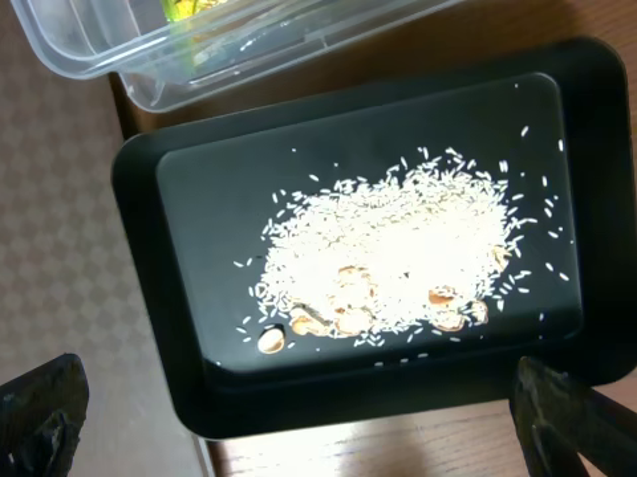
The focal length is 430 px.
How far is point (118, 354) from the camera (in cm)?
29.6
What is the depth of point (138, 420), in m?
0.304
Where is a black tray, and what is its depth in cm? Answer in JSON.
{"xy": [201, 171], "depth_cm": 26.9}
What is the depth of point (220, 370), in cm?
29.4
